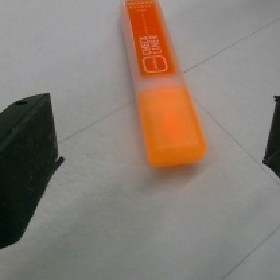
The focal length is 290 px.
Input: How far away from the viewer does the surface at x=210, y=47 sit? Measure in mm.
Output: 180
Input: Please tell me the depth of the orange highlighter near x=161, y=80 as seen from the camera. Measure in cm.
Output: 14.4
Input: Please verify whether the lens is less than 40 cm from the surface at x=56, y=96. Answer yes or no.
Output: yes
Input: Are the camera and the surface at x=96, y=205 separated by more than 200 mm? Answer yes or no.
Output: no
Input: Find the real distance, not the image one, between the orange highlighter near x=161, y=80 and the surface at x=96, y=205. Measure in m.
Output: 0.067
